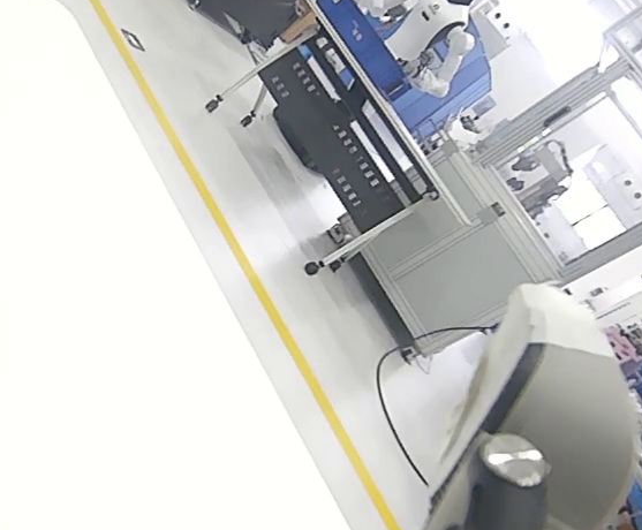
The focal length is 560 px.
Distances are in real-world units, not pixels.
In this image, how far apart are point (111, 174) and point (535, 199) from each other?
10.022 feet

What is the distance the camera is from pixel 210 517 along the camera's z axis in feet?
1.40

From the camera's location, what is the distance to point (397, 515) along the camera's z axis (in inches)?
88.38

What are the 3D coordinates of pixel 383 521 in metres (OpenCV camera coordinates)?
(0.245, 0.959, 2.130)

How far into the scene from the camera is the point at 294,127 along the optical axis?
300.2cm

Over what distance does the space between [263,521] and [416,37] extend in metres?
3.52

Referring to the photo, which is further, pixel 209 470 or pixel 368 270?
pixel 368 270

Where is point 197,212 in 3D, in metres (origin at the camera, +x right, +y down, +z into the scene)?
(-0.493, -0.228, 2.262)

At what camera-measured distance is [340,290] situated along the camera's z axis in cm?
315.7

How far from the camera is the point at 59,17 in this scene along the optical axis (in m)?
0.65

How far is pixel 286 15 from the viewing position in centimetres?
470.8

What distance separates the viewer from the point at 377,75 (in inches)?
111.97

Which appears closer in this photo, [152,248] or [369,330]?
[152,248]

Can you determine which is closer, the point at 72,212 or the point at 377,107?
the point at 72,212

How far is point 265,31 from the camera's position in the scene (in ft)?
15.66

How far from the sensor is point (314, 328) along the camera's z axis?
258.9 cm

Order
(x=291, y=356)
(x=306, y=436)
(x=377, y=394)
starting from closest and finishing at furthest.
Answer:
(x=306, y=436) < (x=291, y=356) < (x=377, y=394)

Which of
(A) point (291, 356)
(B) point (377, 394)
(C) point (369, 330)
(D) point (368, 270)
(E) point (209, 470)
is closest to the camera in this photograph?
(E) point (209, 470)

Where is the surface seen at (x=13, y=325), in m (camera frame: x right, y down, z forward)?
(-0.217, 0.042, 0.358)

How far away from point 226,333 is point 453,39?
11.085 feet

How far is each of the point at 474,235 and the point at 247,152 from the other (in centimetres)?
130.8

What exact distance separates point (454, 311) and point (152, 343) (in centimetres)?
292.6

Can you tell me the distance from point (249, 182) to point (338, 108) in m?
0.58
